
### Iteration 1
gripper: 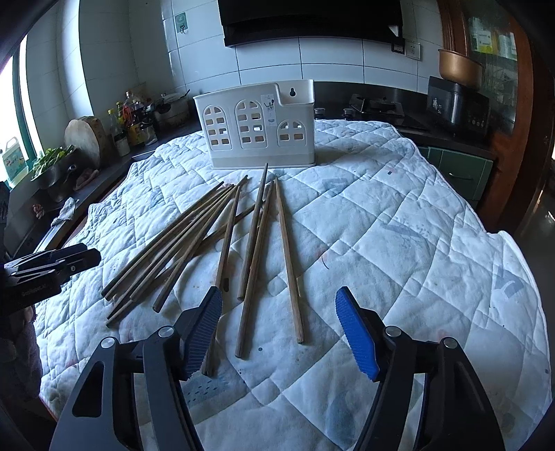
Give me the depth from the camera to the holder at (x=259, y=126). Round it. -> ~30 cm
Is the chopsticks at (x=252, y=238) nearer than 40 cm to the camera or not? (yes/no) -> yes
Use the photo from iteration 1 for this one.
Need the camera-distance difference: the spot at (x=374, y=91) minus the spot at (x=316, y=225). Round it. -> ~61 cm

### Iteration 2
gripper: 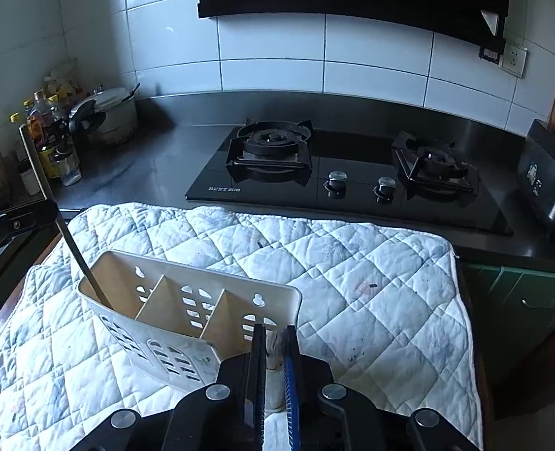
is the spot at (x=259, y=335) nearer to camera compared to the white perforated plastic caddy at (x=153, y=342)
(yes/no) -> yes

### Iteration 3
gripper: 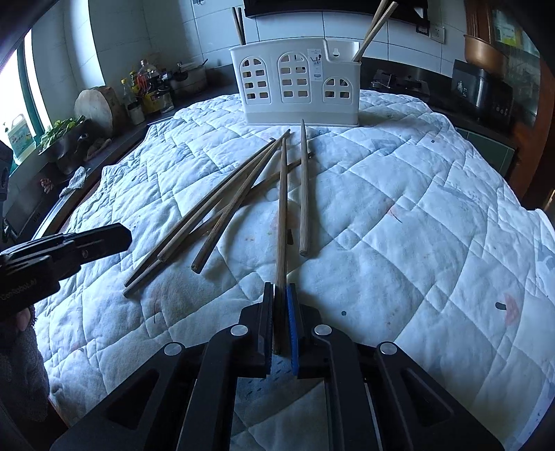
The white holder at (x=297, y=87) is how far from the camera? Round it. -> ~26 cm
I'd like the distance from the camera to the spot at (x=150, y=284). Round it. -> ~14 cm
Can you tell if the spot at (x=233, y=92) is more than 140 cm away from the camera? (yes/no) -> no

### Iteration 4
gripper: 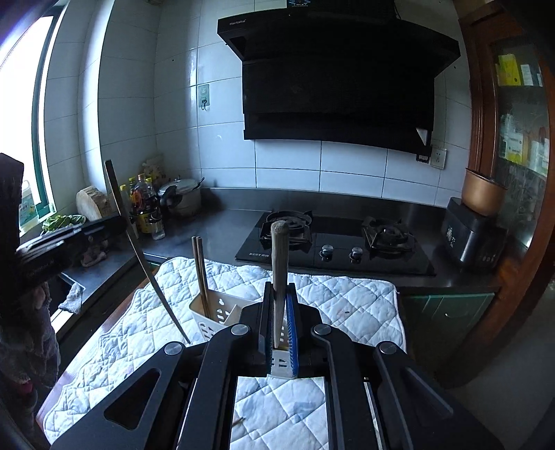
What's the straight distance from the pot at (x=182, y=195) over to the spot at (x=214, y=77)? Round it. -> ~66 cm

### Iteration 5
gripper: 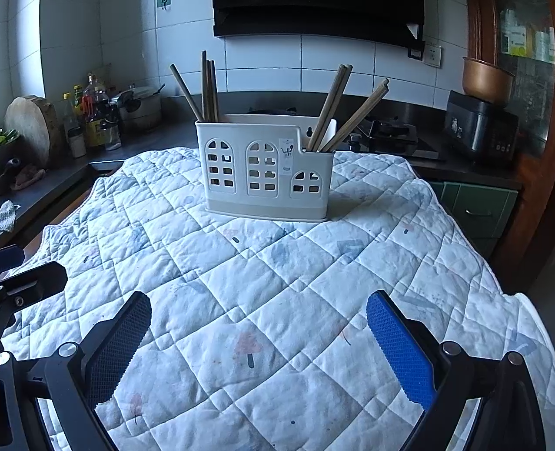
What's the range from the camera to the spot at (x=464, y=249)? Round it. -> ~33 cm
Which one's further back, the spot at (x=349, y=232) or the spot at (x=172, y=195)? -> the spot at (x=172, y=195)
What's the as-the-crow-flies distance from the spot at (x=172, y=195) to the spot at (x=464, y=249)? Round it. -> ~50 cm
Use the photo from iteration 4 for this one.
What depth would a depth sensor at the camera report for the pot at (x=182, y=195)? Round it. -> ~97 cm
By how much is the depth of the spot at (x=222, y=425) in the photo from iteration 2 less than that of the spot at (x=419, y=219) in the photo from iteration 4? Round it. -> 89 cm
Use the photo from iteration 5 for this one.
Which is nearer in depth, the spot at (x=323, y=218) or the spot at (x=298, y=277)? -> the spot at (x=298, y=277)
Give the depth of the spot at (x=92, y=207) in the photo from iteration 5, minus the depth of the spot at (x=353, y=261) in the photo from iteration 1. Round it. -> 23 cm
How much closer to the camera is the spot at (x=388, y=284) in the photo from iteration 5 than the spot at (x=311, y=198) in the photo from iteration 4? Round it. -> 76 cm
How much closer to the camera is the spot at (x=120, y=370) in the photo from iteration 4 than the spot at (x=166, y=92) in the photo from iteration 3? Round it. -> 36 cm
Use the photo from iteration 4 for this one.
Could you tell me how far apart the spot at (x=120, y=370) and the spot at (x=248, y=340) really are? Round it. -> ~48 cm
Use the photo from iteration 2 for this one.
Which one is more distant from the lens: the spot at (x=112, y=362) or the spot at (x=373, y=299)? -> the spot at (x=373, y=299)
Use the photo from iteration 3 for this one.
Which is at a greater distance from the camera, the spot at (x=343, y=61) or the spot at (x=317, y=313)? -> the spot at (x=343, y=61)
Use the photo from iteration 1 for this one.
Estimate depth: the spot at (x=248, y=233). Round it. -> ~23 cm
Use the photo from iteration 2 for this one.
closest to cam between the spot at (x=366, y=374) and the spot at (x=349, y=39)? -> the spot at (x=366, y=374)
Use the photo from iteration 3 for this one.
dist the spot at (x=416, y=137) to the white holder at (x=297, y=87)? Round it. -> ~20 cm
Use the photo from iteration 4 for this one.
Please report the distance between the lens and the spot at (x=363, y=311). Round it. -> ~48 cm
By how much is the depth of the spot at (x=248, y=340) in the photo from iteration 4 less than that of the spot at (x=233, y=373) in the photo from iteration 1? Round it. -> 5 cm
